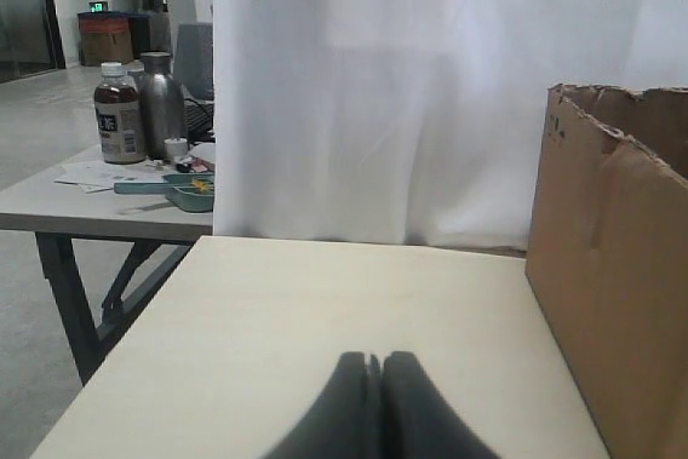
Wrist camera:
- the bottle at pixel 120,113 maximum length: 171 millimeters
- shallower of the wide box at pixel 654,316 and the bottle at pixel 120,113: The wide box
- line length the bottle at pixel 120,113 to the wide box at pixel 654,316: 910 millimeters
